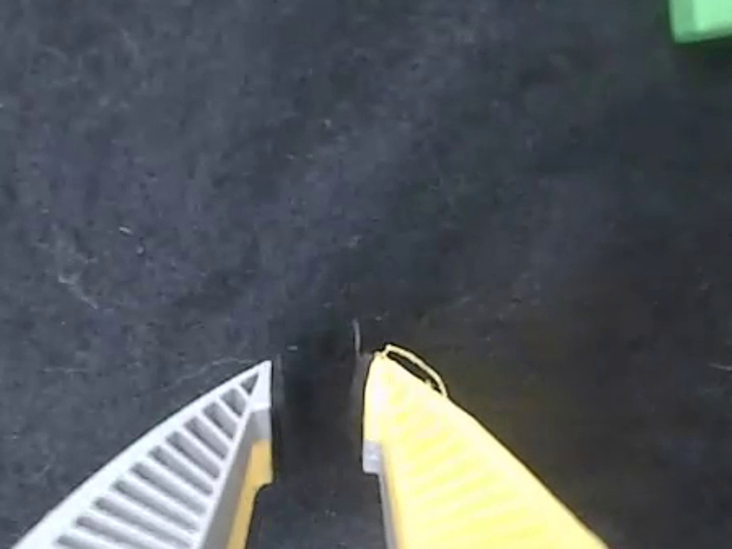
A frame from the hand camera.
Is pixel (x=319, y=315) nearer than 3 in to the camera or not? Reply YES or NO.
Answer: NO
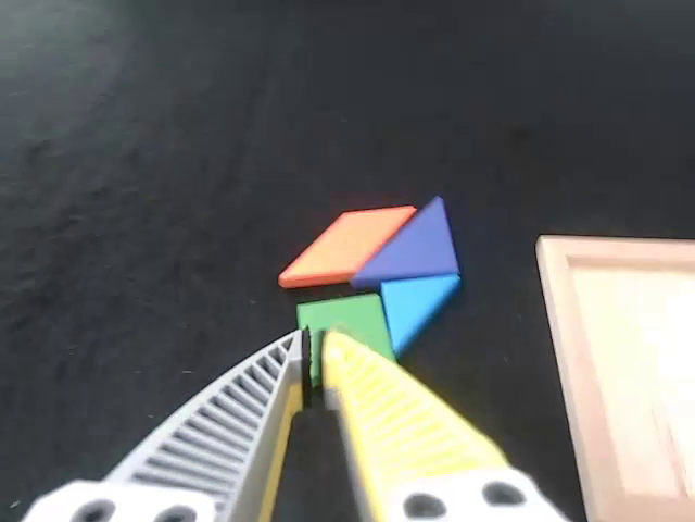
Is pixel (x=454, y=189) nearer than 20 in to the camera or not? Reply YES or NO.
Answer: YES
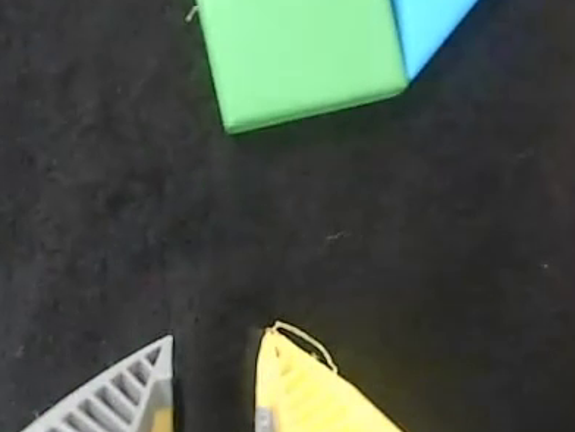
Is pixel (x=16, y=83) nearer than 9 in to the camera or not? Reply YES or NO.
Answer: YES
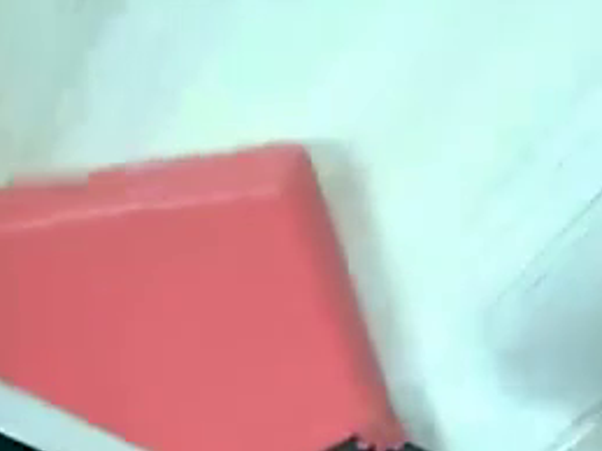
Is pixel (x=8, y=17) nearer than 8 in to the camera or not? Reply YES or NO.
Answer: YES
